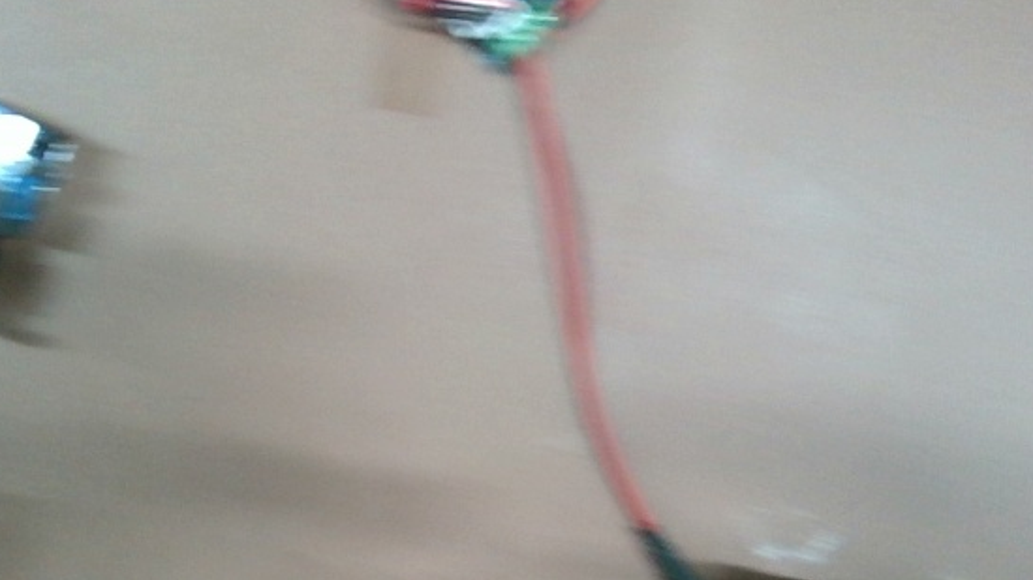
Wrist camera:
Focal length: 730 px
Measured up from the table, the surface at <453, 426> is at 0 mm.
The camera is 281 mm above the table.
